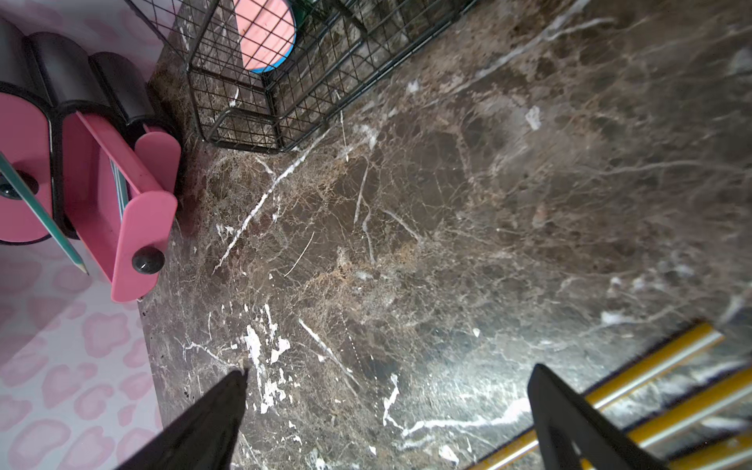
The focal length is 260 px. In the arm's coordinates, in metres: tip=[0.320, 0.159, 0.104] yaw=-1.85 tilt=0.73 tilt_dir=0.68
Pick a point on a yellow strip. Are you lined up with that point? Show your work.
Yellow strip: pixel (526, 443)
Where the gripper would land if lowered straight down: (467, 312)
Offset right in the image ≈ 0.035 m
Offset up in the image ≈ -0.066 m
Image right, in the arm's axes = (cos(yaw), sin(yaw)) = (cos(-1.85), sin(-1.85)) = (-0.276, -0.961)
Image up, in the arm's axes = (-sin(yaw), cos(yaw)) = (0.961, -0.276)
Move = offset right × image right + offset up × image up = 0.035 × (-0.276, -0.961) + (-0.066) × (0.961, -0.276) = (-0.073, -0.015) m
Target = tip + move = (0.320, 0.159) + (-0.073, -0.015) = (0.247, 0.144) m
Distance to move = √((-0.073)² + (-0.015)²) = 0.075 m
Lined up (within 0.02 m)? 0.075 ≥ 0.02, so no
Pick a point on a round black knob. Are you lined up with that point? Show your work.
Round black knob: pixel (147, 258)
Where the gripper would land if lowered straight down: (467, 312)
Offset right in the image ≈ -0.345 m
Offset up in the image ≈ 0.010 m
Image right, in the arm's axes = (cos(yaw), sin(yaw)) = (cos(-1.85), sin(-1.85)) = (-0.276, -0.961)
Image up, in the arm's axes = (-sin(yaw), cos(yaw)) = (0.961, -0.276)
Move = offset right × image right + offset up × image up = -0.345 × (-0.276, -0.961) + 0.010 × (0.961, -0.276) = (0.105, 0.329) m
Target = tip + move = (0.320, 0.159) + (0.105, 0.329) = (0.425, 0.488) m
Distance to move = √(0.105² + 0.329²) = 0.345 m
Lined up (within 0.02 m)? 0.345 ≥ 0.02, so no
